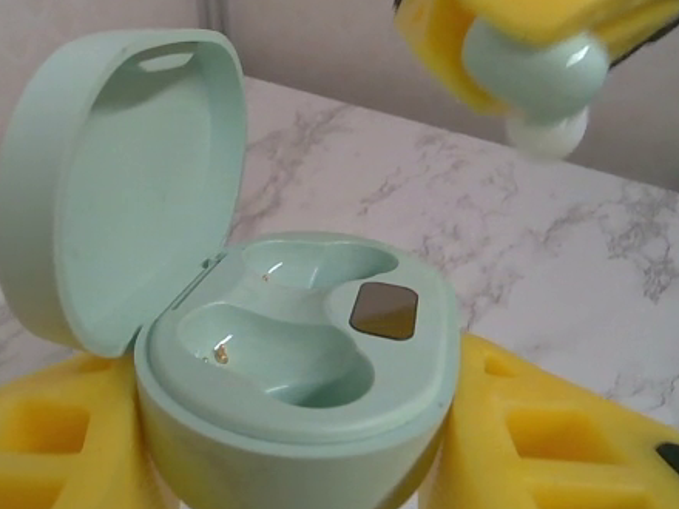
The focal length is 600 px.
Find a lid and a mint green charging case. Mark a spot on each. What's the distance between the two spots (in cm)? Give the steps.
Lid: at (121, 167), depth: about 8.4 cm
Mint green charging case: at (297, 355), depth: about 7.7 cm
Offset across the image: about 3.5 cm
Depth offset = 8.4 - 7.7 = 0.7 cm
Distance = sqrt(offset across the image^2 + depth offset^2) = sqrt(3.5^2 + 0.7^2) = 3.6 cm
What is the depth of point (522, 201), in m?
0.61
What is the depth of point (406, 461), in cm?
6.2
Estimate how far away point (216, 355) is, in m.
0.08
